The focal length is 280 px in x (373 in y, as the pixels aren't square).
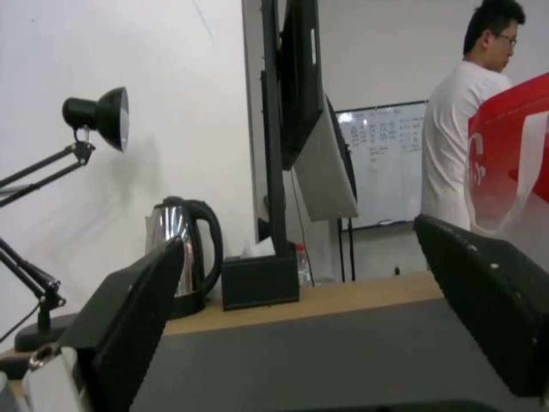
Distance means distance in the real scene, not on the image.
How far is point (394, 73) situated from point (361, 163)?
0.796 metres

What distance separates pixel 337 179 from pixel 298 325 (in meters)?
1.342

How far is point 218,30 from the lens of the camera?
87.4 cm

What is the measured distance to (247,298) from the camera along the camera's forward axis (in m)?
0.752

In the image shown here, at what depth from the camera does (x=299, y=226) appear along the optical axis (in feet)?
9.388

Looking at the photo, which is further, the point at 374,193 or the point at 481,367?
the point at 374,193

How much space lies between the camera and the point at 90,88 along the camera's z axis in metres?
0.843

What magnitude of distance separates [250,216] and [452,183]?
927mm

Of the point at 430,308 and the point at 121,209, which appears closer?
the point at 430,308

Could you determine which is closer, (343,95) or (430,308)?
(430,308)

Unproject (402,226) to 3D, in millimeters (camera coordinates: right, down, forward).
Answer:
(1282, 135, 2774)

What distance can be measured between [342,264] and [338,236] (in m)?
0.214

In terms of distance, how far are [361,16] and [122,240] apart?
2.860 m

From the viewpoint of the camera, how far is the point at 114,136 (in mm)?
655

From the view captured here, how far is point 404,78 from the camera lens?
111.26 inches

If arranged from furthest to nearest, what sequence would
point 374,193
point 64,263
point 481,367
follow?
point 374,193
point 64,263
point 481,367

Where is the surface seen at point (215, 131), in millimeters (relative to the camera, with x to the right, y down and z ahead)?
(-186, -179, 870)

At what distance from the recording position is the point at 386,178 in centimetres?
274.6

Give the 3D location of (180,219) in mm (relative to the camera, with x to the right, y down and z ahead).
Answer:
(-254, 22, 747)

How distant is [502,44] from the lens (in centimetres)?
127.1

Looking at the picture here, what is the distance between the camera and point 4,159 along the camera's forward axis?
0.814 metres

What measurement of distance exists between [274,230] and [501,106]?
0.686 metres

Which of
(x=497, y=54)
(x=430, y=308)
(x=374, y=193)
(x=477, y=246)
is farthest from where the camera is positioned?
(x=374, y=193)
